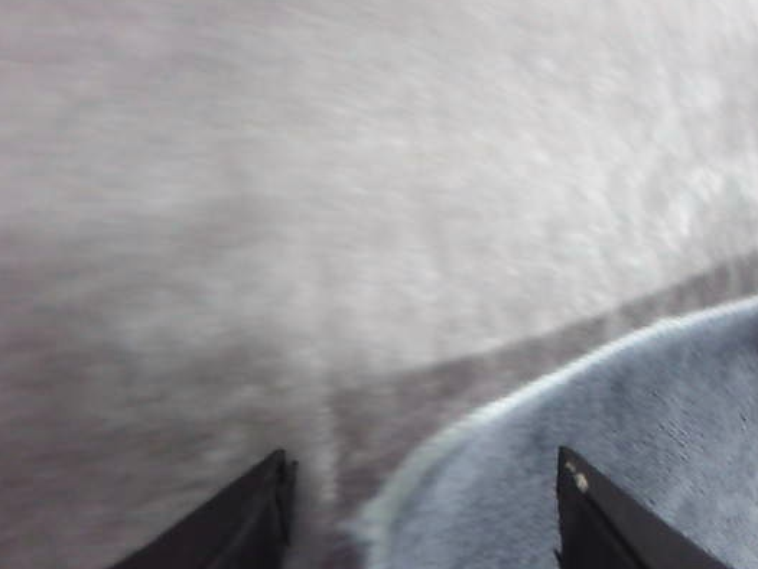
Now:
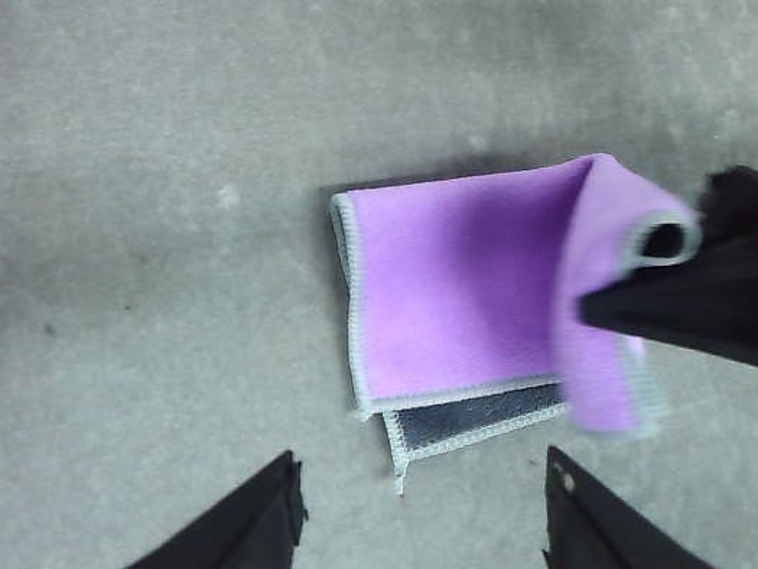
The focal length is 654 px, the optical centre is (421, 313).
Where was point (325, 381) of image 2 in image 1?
out of view
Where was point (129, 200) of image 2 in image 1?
out of view
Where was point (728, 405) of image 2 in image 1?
out of view
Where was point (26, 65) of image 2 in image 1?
out of view
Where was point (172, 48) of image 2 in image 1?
out of view
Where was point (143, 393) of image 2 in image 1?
out of view
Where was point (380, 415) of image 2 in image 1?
out of view
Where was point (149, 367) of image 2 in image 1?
out of view
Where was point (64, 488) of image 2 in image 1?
out of view
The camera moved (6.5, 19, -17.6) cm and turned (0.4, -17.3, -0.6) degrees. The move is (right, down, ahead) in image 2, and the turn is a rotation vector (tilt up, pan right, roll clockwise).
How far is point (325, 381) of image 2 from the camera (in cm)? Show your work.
Same point in image 1: out of view, so can't triangulate
Estimated depth ~ 28.9 cm
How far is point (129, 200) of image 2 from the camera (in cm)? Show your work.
Same point in image 1: out of view, so can't triangulate
Estimated depth ~ 26.8 cm
